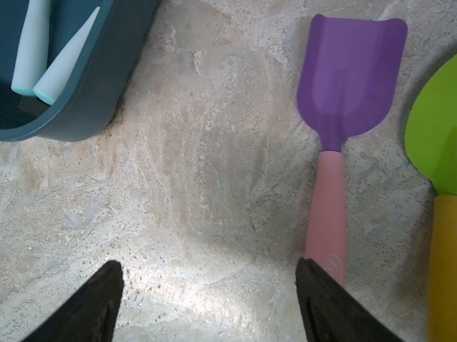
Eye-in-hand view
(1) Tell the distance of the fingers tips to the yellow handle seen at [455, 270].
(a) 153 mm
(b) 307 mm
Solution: a
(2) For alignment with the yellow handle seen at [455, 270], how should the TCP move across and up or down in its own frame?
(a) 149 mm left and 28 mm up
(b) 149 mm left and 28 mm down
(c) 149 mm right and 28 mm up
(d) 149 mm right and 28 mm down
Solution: d
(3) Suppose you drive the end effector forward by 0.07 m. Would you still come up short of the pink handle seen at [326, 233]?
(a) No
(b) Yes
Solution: a
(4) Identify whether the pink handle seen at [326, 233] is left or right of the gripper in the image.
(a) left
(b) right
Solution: b
